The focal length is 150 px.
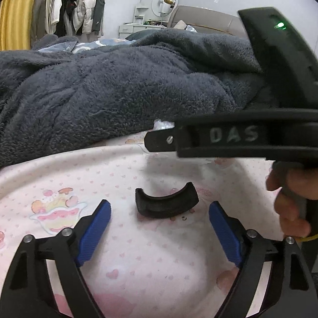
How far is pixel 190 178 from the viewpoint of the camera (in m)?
0.158

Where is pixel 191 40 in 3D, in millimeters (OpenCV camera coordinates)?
(66, -246, 235)

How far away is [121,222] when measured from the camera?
11.5cm

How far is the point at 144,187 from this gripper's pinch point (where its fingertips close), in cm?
2.2

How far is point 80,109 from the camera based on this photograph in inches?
5.57

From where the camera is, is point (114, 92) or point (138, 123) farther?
point (138, 123)

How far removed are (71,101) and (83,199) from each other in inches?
4.25

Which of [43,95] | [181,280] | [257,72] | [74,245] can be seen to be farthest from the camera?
[257,72]

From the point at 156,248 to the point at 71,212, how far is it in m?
0.079

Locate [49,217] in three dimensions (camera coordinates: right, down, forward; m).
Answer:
(-0.096, 0.051, 0.100)

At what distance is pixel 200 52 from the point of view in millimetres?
242

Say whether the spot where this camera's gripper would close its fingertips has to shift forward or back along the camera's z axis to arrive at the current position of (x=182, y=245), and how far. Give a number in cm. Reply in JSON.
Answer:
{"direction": "back", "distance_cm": 2.3}

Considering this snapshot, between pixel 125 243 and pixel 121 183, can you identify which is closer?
pixel 125 243

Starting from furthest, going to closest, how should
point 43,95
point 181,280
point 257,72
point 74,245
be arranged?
point 257,72, point 43,95, point 181,280, point 74,245

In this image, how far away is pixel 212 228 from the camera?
0.392 ft

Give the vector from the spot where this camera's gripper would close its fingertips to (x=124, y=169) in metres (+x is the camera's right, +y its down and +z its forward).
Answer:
(-0.036, -0.026, 0.026)

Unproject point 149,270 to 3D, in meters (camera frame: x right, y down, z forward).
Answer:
(-0.007, 0.081, 0.088)

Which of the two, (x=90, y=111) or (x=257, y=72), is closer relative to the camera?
(x=90, y=111)

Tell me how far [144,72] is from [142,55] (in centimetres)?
6.3

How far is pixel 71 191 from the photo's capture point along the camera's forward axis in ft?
0.410

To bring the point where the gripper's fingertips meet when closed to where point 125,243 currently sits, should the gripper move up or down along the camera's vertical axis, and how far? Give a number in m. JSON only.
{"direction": "down", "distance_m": 0.028}

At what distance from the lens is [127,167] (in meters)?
0.159

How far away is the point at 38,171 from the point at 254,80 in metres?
0.354

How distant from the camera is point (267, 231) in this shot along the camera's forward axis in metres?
0.120

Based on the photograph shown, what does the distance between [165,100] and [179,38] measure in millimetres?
200

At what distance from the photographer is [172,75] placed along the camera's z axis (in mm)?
190

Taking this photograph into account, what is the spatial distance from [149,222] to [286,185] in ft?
0.363
